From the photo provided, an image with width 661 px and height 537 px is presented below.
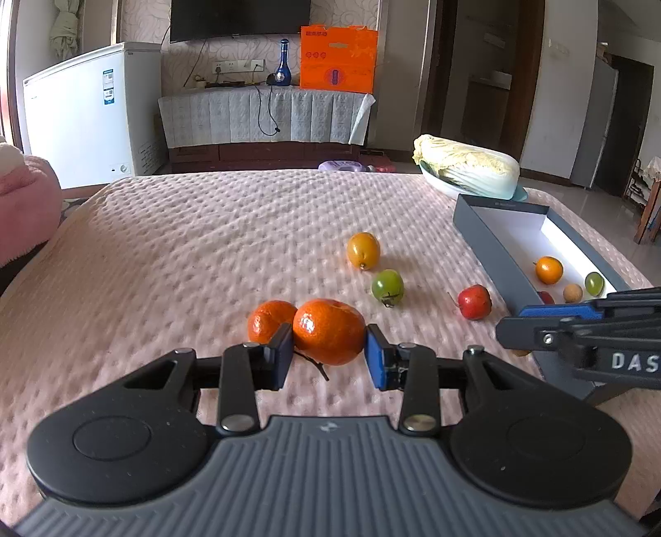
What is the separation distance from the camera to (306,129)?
1.63 metres

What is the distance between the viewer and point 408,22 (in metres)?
1.59

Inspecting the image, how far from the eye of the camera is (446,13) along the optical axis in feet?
7.77

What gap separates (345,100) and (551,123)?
6.657ft

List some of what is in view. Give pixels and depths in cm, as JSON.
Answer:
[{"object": "green tomato", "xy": [387, 286], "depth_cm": 25.1}, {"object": "cabbage", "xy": [467, 169], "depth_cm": 45.9}, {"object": "orange mandarin", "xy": [329, 331], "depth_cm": 13.7}, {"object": "pink quilted table", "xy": [207, 248], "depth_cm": 30.9}, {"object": "yellow-orange fruit", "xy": [362, 250], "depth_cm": 28.8}, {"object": "red fruit", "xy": [474, 302], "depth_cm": 23.7}]

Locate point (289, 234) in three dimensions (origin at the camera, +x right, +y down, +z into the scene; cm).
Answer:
(-4.5, -2.8, 34.5)

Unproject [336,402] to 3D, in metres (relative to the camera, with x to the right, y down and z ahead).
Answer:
(0.005, 0.092, 0.183)

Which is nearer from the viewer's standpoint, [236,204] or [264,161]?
[236,204]

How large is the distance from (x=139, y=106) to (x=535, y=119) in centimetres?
296.8

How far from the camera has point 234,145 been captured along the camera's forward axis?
1634 millimetres

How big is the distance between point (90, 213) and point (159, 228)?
149 mm

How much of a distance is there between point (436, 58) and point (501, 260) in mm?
2159

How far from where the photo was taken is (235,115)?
5.032 ft

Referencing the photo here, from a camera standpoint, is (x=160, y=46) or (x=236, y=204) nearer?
(x=236, y=204)

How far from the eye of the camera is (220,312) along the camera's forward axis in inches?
9.41

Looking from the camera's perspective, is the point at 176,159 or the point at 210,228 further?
the point at 176,159

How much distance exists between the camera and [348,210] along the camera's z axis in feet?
1.32

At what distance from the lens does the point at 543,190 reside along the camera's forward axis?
7.287ft
